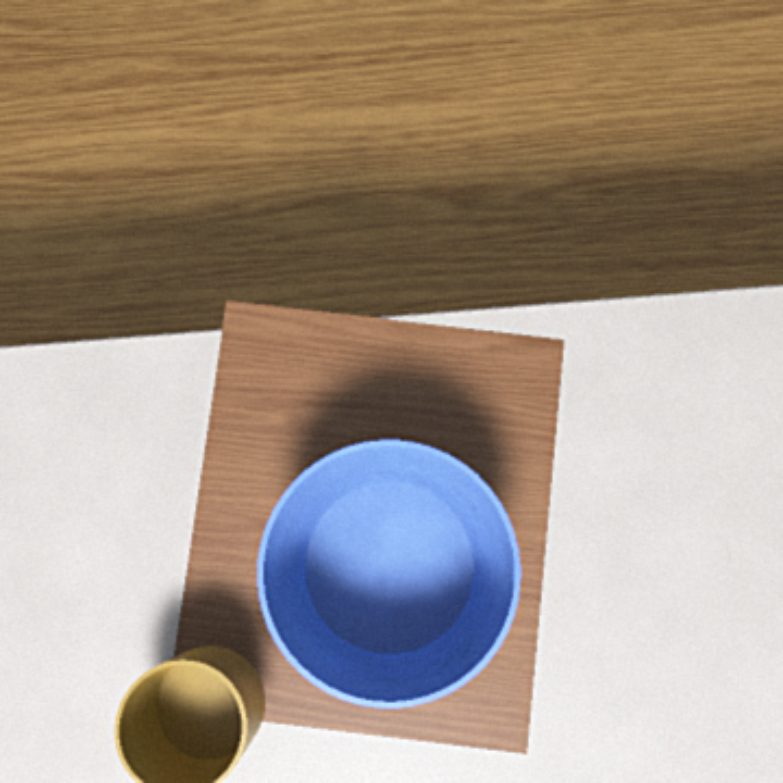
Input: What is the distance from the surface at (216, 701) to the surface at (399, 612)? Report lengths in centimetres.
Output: 15.9
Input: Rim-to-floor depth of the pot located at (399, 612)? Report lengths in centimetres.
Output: 14.1
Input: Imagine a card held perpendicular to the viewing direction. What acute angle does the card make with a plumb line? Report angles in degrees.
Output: 81
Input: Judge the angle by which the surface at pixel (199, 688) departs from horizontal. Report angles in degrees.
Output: 0
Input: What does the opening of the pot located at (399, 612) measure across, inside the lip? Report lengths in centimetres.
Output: 16.4
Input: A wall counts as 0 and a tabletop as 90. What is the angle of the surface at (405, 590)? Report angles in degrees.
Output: 90
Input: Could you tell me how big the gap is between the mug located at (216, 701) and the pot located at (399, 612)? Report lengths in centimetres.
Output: 4.9
